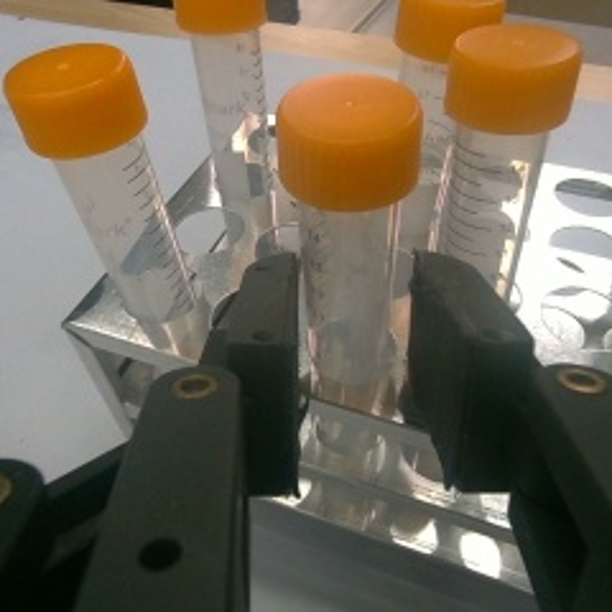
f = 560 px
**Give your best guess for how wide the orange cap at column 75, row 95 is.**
Around 19 millimeters.

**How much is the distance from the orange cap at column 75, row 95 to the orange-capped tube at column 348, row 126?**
Around 46 millimeters.

